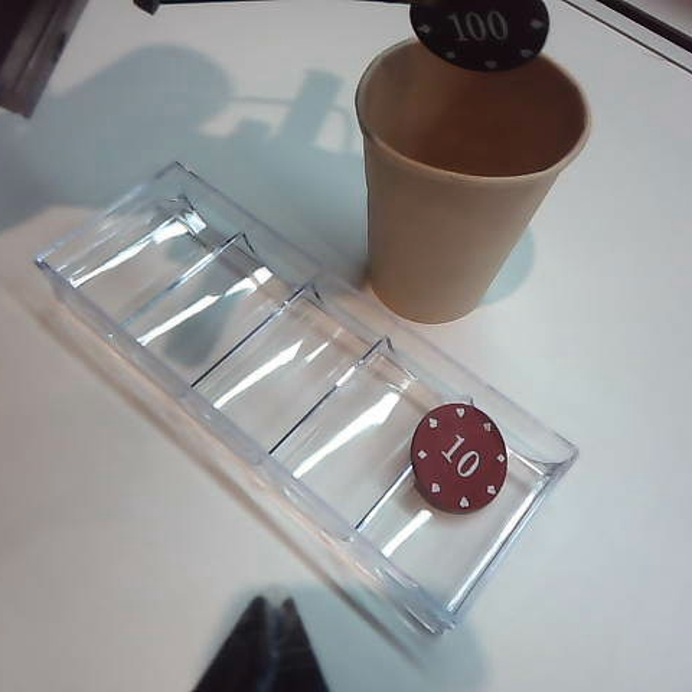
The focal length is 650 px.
Measured against the red chip at (459,454) and the tan paper cup at (467,147), the gripper tips sit closer to the red chip.
